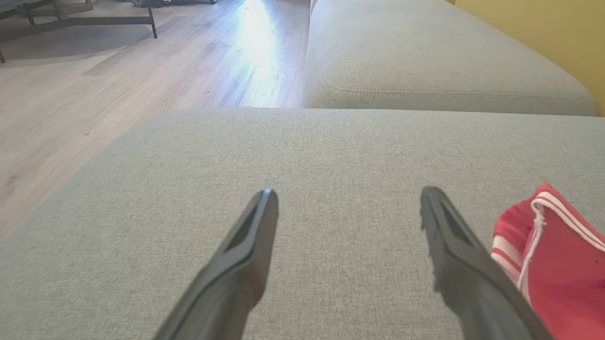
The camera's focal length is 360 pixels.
the point at (554,148) camera distance (cm): 36
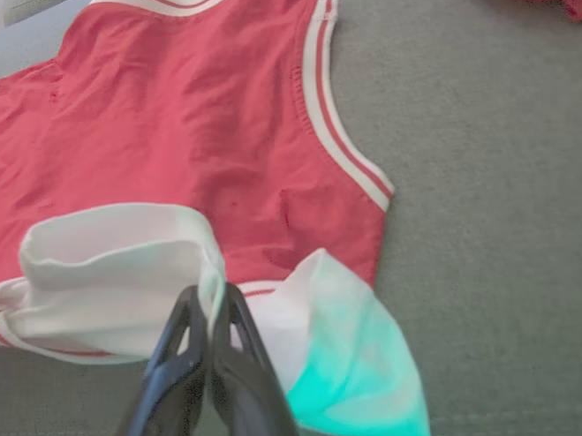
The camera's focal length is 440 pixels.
the point at (260,146) camera distance (cm): 24
